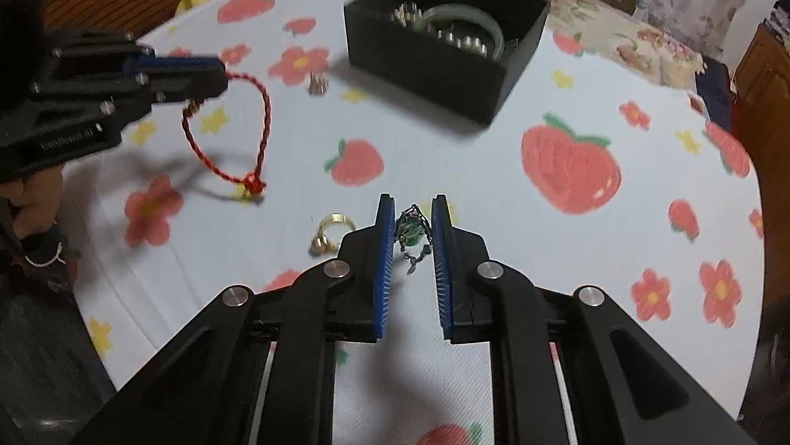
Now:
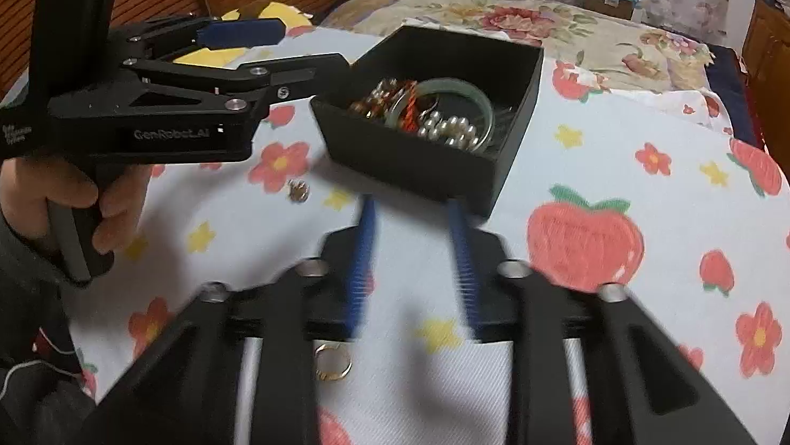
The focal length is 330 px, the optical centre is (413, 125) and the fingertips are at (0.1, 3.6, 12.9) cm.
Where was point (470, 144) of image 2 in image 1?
[483, 56]
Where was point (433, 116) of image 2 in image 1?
[449, 35]
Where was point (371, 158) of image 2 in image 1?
[392, 60]
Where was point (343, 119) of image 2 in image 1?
[375, 19]
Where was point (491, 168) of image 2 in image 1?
[501, 74]
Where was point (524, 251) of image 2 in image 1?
[517, 156]
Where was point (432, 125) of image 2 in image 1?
[449, 40]
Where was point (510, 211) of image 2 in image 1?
[508, 125]
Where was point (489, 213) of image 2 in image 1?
[491, 122]
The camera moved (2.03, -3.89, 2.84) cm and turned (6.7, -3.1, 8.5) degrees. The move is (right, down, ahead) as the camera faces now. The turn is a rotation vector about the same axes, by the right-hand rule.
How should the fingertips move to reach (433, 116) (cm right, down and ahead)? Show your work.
Same point in image 1: (449, 35)
Lens distortion: small
Without the rotation = (449, 35) rotated by (-6.7, 3.1, -8.5) degrees = (455, 69)
Shift in y = 69 - 116 = -47 px
Pixels from centre = 69 - 125 = -56 px
Depth = (focal length * move down - pixels from centre * move ahead) / shift = (330 * (-3.89) - (-56) * 2.84) / (-47) = (-1283.7 - (-159.04)) / (-47) = -1124.66 / (-47) = 23.9 cm
Right of the camera = (x - centre x) * depth / focal length = (433 - 413) * 23.9 / 330 = 1.4 cm
Down from the camera = (y - centre y) * depth / focal length = (116 - 125) * 23.9 / 330 = -0.7 cm
From the fingertips = (right, down, depth) - fingertips = (1.4, -0.7, 23.9) - (0.1, 3.6, 12.9) = (1.3, -4.3, 11.0) cm
Would the fingertips close on that exact spot? no
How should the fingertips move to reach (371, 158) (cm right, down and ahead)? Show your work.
Same point in image 1: (392, 60)
Lens distortion: small
Without the rotation = (392, 60) rotated by (-6.7, 3.1, -8.5) degrees = (404, 102)
Shift in y = 102 - 158 = -56 px
Pixels from centre = 102 - 125 = -23 px
Depth = (focal length * move down - pixels from centre * move ahead) / shift = (330 * (-3.89) - (-23) * 2.84) / (-56) = (-1283.7 - (-65.32)) / (-56) = -1218.38 / (-56) = 21.8 cm
Right of the camera = (x - centre x) * depth / focal length = (371 - 413) * 21.8 / 330 = -2.8 cm
Down from the camera = (y - centre y) * depth / focal length = (158 - 125) * 21.8 / 330 = 2.2 cm
From the fingertips = (right, down, depth) - fingertips = (-2.8, 2.2, 21.8) - (0.1, 3.6, 12.9) = (-2.9, -1.4, 8.9) cm
Would the fingertips close on that exact spot? no
